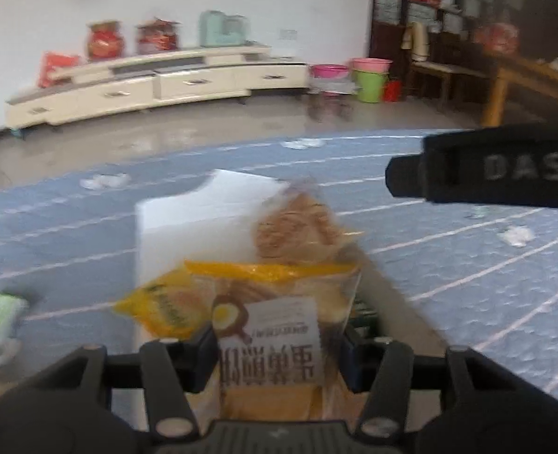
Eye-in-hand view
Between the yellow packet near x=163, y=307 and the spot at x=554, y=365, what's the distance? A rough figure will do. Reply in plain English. Roughly 1 foot.
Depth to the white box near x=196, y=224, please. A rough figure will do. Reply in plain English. The white box near x=196, y=224 sits about 1 foot away.
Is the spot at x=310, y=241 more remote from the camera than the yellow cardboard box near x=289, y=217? I can't answer that: there isn't a yellow cardboard box in the photo.
